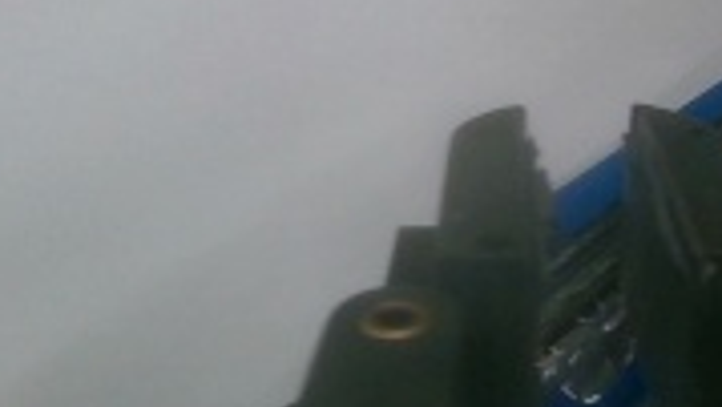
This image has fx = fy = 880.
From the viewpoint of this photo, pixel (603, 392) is 13.8 cm away.
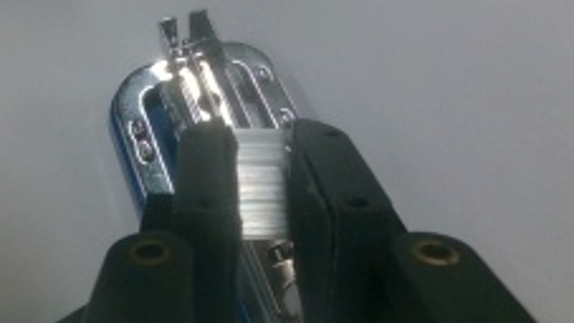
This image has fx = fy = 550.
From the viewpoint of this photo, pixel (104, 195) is 17.0 cm away.
